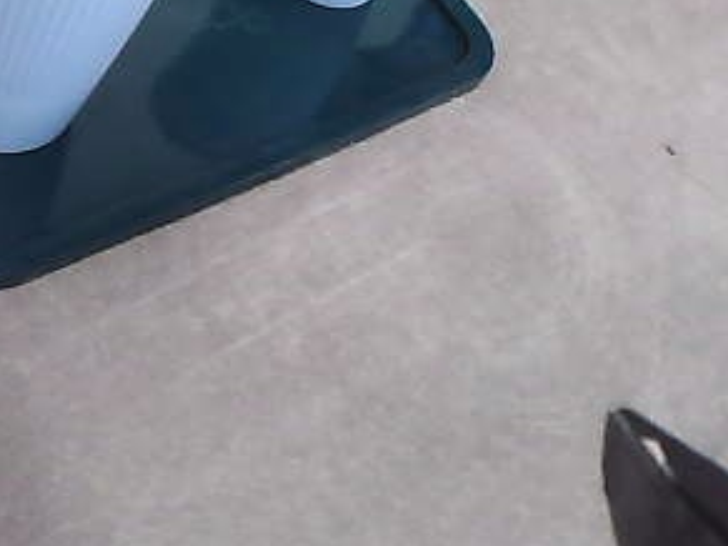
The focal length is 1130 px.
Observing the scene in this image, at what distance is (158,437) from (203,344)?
3.6 centimetres

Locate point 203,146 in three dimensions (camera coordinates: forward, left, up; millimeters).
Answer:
(411, 59, 46)

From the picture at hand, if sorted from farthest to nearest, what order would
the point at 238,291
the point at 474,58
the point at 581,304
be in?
the point at 474,58 → the point at 581,304 → the point at 238,291

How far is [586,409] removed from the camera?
43.4cm

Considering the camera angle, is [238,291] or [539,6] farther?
[539,6]

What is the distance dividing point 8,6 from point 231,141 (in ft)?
0.42

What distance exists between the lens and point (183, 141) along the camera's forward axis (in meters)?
0.41

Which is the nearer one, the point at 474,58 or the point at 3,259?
the point at 3,259

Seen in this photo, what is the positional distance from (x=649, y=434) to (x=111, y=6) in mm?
234

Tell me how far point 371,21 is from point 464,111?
0.182 feet

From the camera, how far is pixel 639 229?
1.623ft

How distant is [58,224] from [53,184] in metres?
0.02

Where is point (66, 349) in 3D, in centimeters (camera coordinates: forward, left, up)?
(35.4, 9.3, -2.4)

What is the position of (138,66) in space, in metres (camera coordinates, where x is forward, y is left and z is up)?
(0.415, 0.084, 0.077)

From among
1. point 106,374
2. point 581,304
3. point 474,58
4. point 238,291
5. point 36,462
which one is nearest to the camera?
point 36,462

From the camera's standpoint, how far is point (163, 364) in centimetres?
36.6

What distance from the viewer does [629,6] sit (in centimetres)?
57.2

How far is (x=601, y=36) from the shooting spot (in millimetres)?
551

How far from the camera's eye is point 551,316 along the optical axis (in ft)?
1.47

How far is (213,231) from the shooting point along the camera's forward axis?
0.40m

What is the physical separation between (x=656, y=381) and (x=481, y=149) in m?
0.12

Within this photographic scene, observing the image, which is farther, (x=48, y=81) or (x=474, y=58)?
(x=474, y=58)

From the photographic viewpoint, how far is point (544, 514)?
404mm
